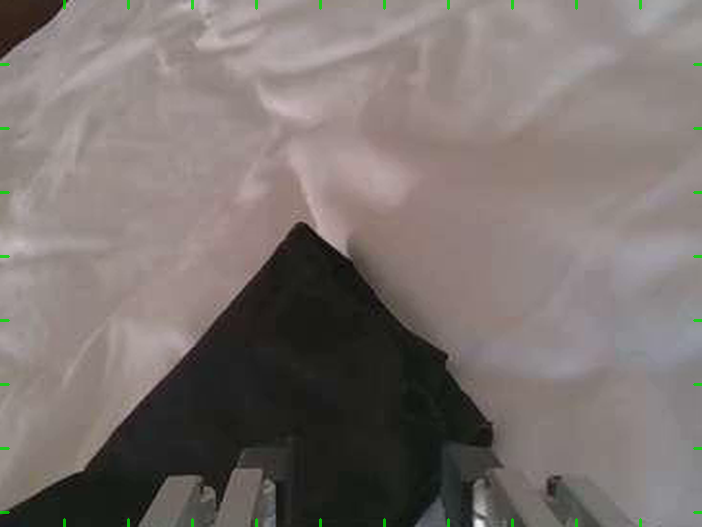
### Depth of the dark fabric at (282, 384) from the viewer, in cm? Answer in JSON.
{"estimate_cm": 30.7}

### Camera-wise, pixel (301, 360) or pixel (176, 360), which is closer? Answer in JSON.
{"estimate": "pixel (301, 360)"}

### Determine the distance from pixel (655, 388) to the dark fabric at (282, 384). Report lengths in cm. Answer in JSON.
{"estimate_cm": 14.7}

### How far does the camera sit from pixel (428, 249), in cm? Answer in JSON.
{"estimate_cm": 31.5}

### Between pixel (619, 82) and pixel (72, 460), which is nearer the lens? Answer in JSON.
{"estimate": "pixel (619, 82)"}

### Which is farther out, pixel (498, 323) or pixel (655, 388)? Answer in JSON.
{"estimate": "pixel (498, 323)"}

